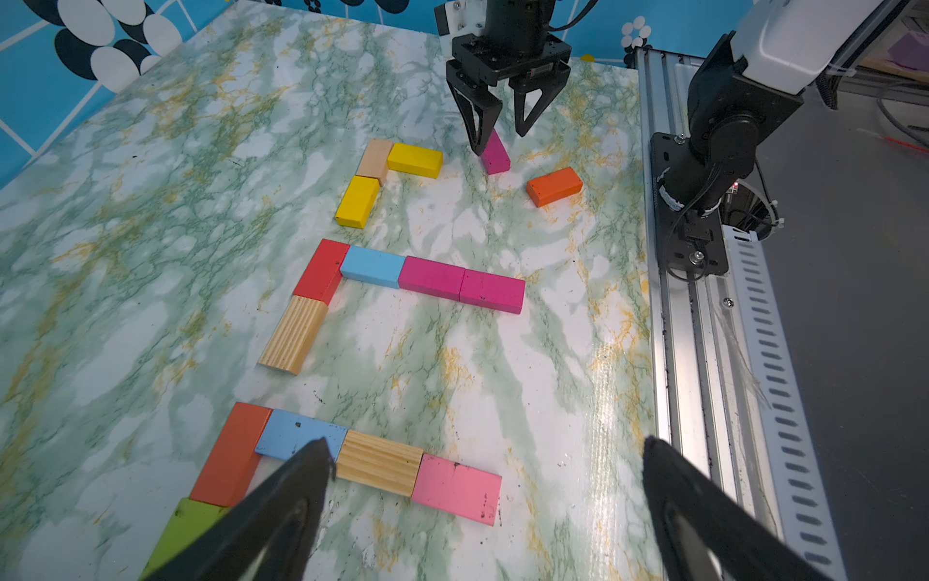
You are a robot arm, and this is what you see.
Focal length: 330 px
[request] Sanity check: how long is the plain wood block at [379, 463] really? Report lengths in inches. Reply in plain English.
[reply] In the real world, the longest dimension of the plain wood block at [379, 463] is about 2.3 in.
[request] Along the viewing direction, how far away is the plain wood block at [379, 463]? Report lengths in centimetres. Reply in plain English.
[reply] The plain wood block at [379, 463] appears at a camera distance of 23.8 cm.
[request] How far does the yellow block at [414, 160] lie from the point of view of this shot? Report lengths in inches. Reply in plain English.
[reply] Seen from the camera, the yellow block at [414, 160] lies at a depth of 15.3 in.
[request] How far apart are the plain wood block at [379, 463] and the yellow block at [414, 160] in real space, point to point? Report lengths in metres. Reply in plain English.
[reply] Measured point to point, the plain wood block at [379, 463] and the yellow block at [414, 160] are 0.296 m apart.
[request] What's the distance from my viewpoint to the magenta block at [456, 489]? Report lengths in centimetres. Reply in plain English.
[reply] In this image, the depth of the magenta block at [456, 489] is roughly 23.3 cm.
